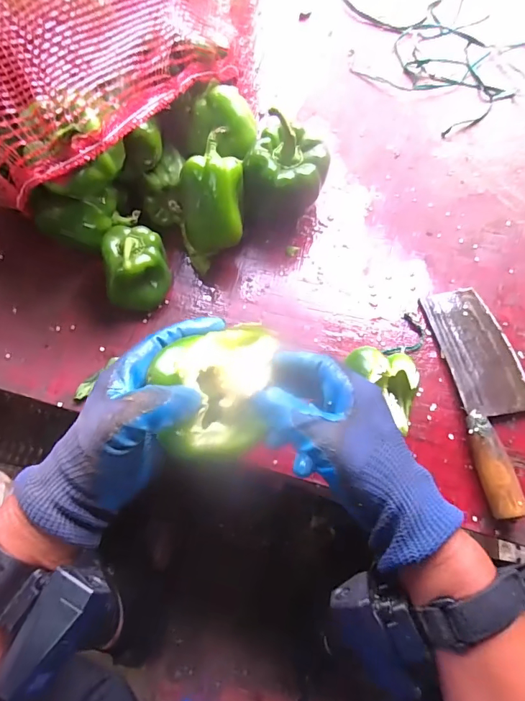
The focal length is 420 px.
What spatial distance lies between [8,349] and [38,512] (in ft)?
0.874

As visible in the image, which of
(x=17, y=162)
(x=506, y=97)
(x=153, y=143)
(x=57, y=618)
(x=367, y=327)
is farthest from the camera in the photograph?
(x=506, y=97)

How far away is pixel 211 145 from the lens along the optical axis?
1.458ft

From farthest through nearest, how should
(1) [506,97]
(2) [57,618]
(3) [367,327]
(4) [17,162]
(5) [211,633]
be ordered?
(5) [211,633] > (1) [506,97] > (3) [367,327] > (4) [17,162] > (2) [57,618]

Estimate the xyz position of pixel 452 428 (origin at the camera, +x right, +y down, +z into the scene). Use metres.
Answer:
(0.199, 0.082, 0.444)

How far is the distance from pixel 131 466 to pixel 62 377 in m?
0.219

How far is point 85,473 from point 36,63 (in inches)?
12.34

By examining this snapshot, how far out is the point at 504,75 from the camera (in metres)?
0.626

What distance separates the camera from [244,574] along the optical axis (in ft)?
2.404

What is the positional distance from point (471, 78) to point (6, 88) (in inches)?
24.17

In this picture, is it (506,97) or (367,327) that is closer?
(367,327)

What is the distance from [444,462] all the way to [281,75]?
22.66 inches

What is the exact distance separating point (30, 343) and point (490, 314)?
1.702 ft

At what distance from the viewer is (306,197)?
481 millimetres

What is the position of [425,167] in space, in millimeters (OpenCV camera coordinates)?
(218, -245, 569)

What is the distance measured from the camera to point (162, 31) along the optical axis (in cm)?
39.8

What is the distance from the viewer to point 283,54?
64.3 cm

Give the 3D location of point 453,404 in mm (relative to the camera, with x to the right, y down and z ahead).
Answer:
(204, 57, 453)

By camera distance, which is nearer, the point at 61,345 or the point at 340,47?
the point at 61,345

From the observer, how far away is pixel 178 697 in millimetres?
642

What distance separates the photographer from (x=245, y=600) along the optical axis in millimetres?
721

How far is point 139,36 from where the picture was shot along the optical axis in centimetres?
38.2

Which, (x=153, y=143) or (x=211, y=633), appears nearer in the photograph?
(x=153, y=143)
